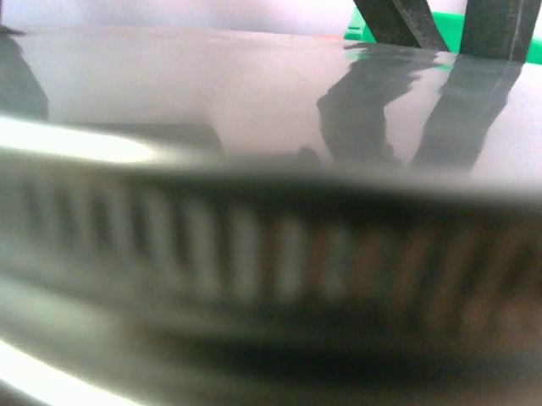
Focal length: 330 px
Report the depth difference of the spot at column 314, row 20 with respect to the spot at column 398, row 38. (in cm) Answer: 48.2
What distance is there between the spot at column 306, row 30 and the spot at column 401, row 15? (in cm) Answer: 55.5
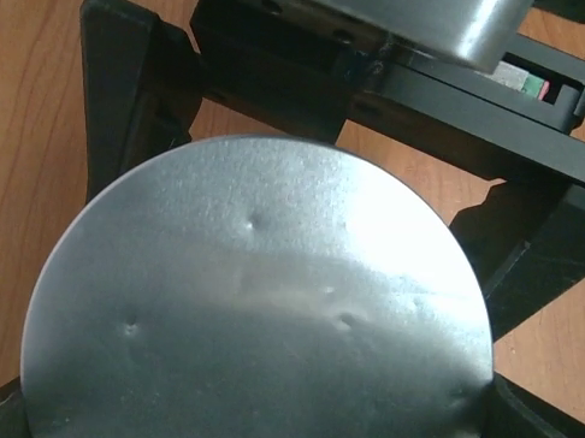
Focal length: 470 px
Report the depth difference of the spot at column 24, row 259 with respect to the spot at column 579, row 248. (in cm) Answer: 7.5
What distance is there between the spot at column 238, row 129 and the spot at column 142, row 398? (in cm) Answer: 15.3
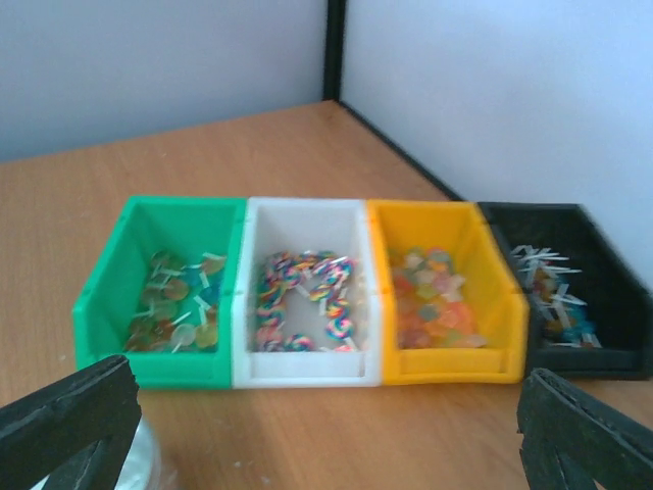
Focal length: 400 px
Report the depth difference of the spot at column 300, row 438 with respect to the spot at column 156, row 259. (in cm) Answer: -10.6
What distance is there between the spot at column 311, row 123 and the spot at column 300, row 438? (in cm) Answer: 52.0
